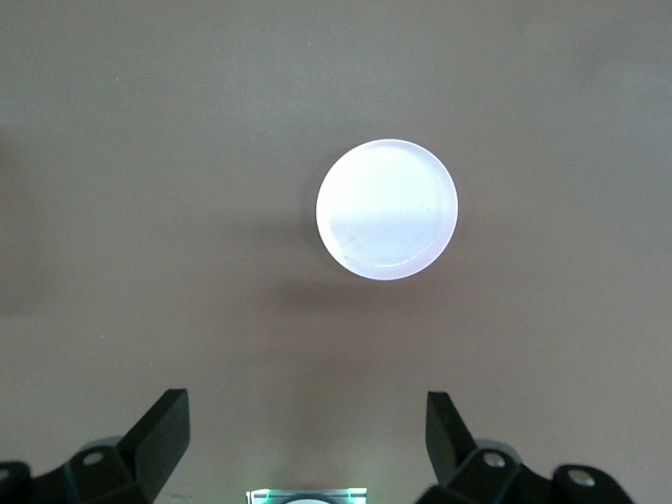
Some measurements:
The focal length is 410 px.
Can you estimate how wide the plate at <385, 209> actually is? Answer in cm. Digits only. 18.6
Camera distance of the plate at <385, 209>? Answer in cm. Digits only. 54.6
